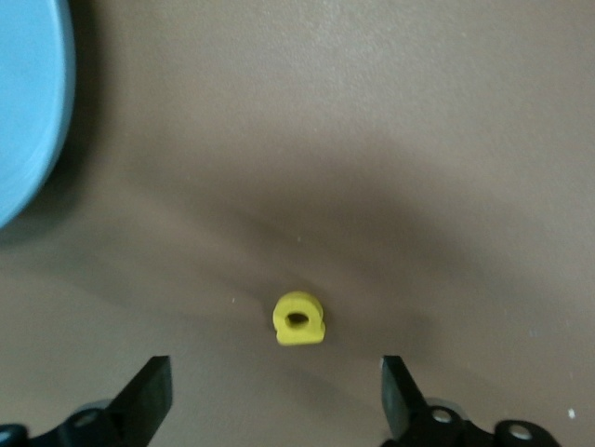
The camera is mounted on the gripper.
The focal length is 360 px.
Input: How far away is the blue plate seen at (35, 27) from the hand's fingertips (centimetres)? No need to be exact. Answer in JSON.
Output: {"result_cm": 18}
